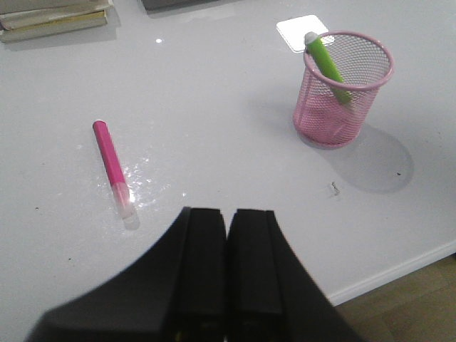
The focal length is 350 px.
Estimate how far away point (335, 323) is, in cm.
6.9
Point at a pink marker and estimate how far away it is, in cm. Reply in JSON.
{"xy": [125, 206], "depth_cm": 35.9}
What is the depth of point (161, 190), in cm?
37.3
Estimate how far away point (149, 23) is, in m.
0.544
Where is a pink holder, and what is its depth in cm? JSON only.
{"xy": [330, 122], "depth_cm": 37.7}
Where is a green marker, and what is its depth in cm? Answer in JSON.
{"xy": [317, 50], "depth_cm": 34.8}
